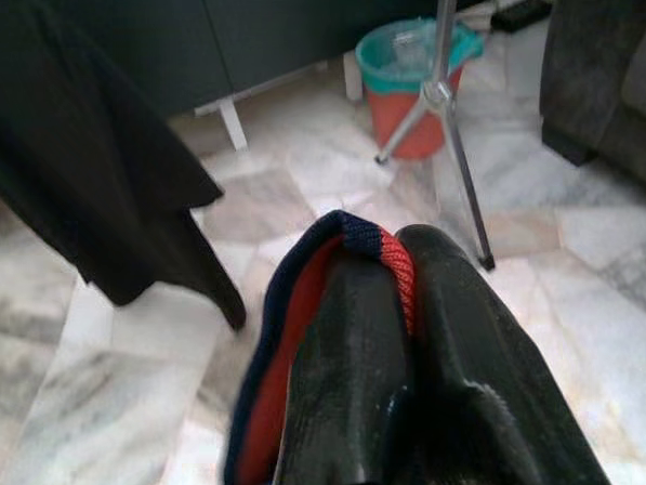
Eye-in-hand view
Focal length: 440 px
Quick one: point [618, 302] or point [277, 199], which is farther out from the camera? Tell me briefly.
Point [277, 199].
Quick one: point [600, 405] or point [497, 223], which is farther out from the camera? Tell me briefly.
Point [497, 223].
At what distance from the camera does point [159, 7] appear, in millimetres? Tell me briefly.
Around 860 mm.
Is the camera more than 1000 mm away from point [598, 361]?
No.
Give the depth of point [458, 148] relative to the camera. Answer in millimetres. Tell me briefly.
Maybe 817 mm.
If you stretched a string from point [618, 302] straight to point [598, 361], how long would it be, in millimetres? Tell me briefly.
Best guess: 134 mm.
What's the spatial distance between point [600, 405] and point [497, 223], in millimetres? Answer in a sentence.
That's roughly 405 mm.
